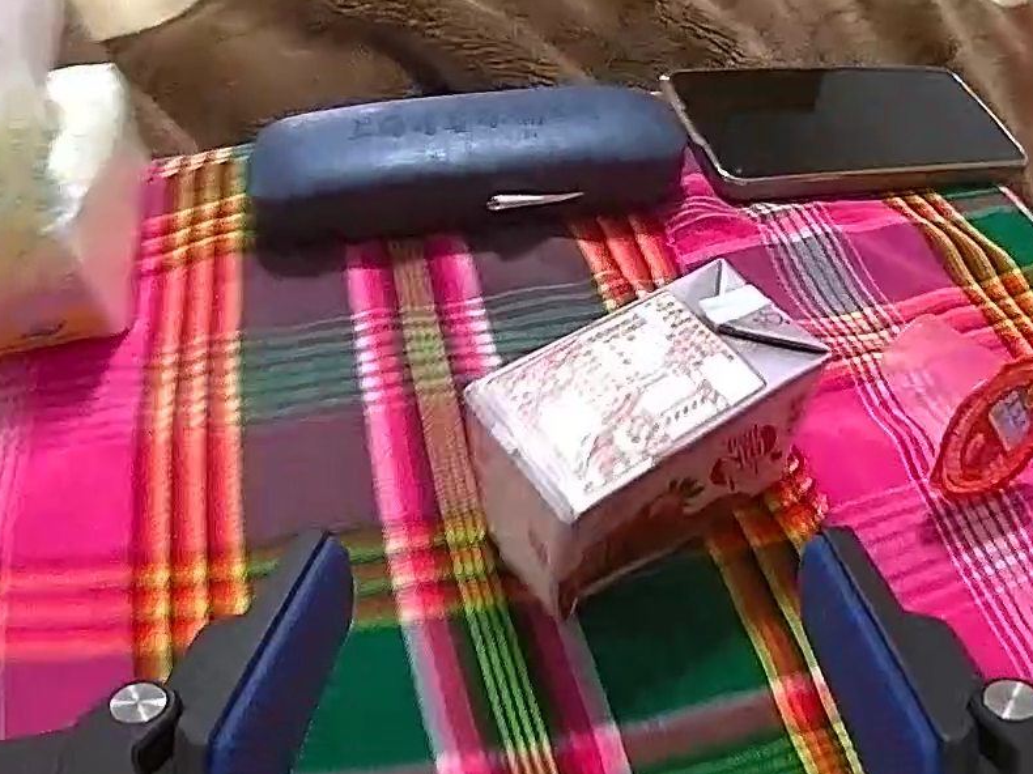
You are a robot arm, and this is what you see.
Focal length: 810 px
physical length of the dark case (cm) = 14.4
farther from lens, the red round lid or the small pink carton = red round lid
